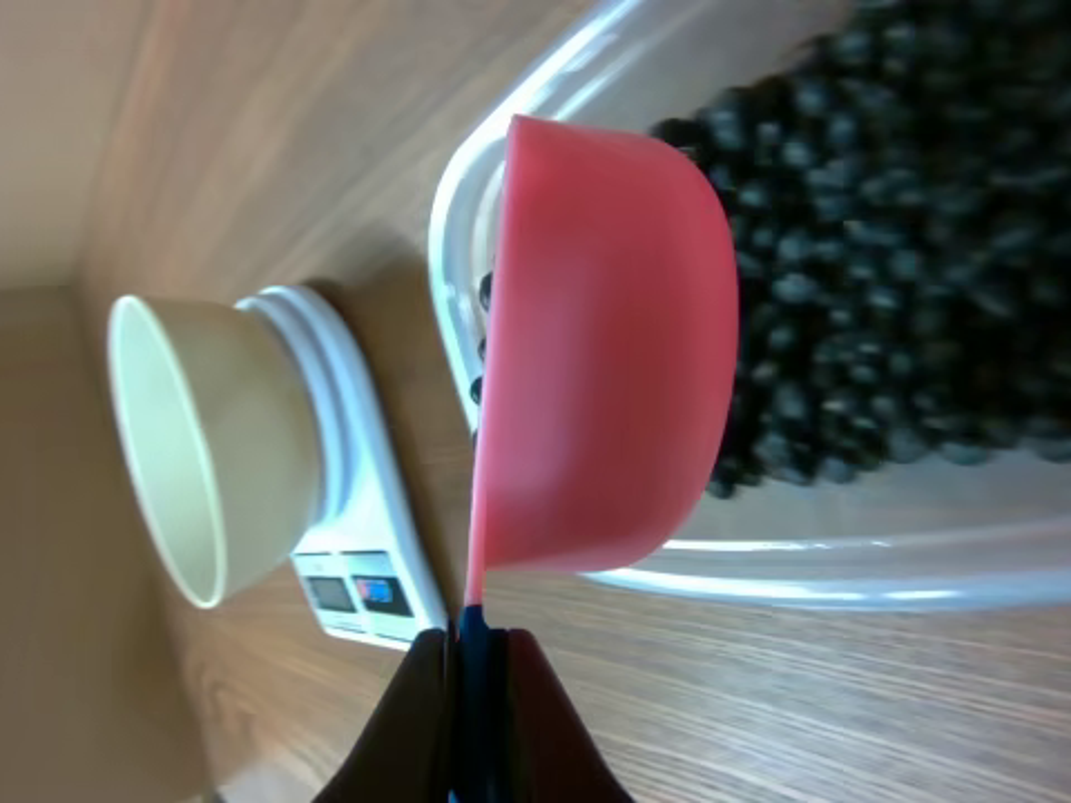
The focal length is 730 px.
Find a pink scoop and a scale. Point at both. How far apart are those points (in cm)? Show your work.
Pink scoop: pixel (608, 382), depth ~ 8.9 cm
Scale: pixel (360, 565), depth ~ 40.7 cm
Offset across the image ~ 12.6 cm
Depth offset = 40.7 - 8.9 = 31.8 cm
Straight-line distance = sqrt(offset across the image**2 + depth offset**2) = sqrt(12.6**2 + 31.8**2) = 34.2 cm
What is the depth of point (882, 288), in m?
0.153
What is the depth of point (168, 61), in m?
0.530
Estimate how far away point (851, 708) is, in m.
0.211
